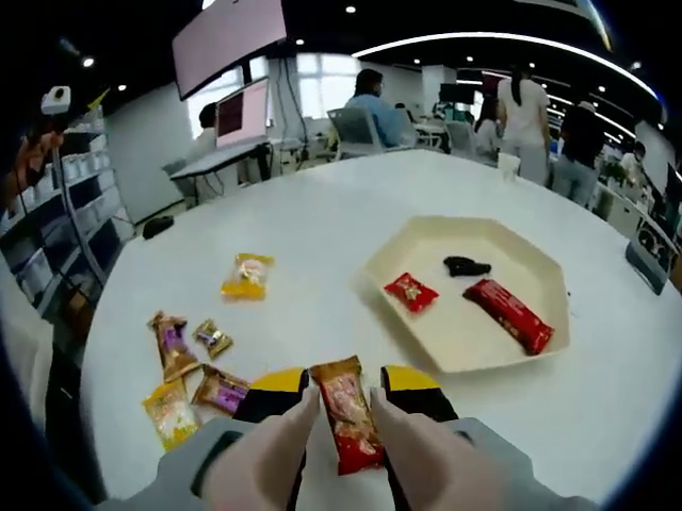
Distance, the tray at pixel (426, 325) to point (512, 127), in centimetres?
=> Approx. 173.5cm
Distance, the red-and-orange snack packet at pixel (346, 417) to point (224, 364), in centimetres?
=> Approx. 11.2cm
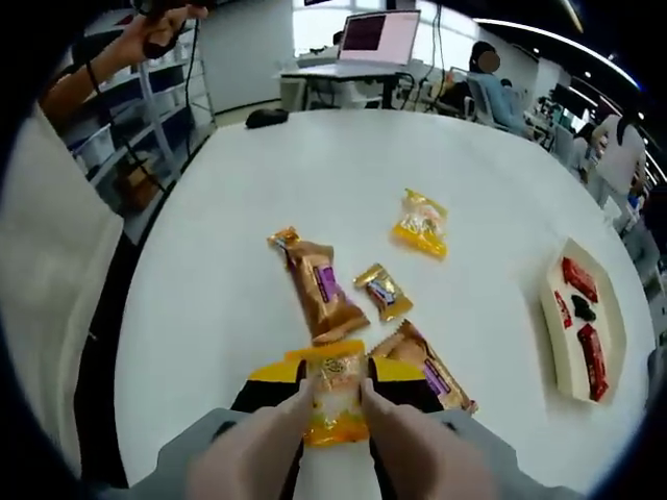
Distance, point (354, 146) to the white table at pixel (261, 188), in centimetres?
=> Approx. 16.4cm
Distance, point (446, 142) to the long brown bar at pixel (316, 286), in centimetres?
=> Approx. 39.6cm
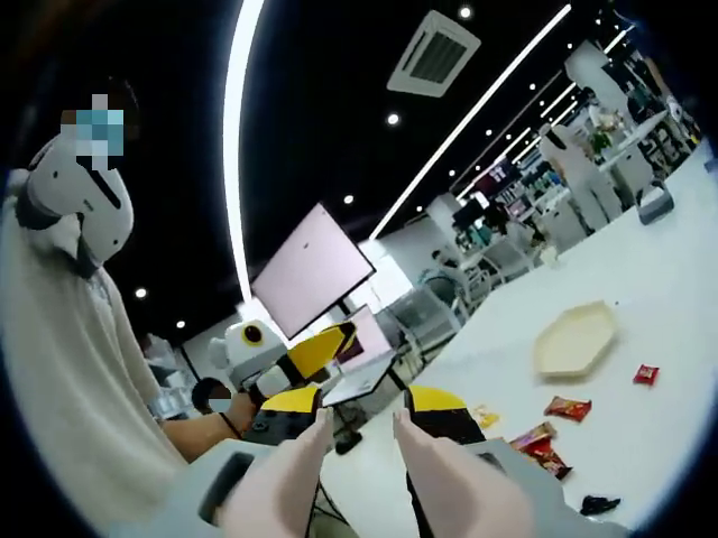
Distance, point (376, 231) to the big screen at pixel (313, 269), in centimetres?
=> Approx. 455.8cm
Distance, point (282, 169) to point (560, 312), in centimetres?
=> Approx. 298.1cm
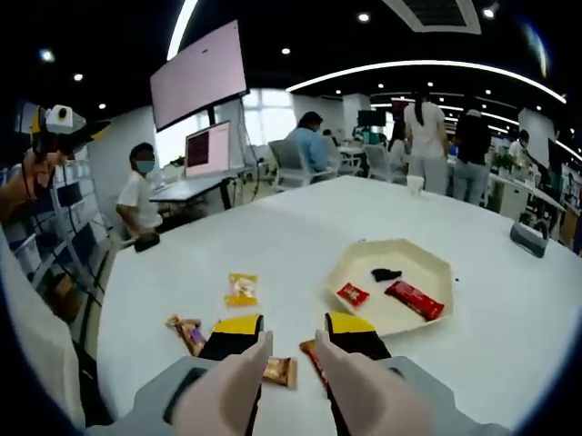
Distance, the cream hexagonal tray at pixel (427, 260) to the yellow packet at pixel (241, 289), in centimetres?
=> Approx. 32.5cm
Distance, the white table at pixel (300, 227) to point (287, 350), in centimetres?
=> Approx. 33.9cm
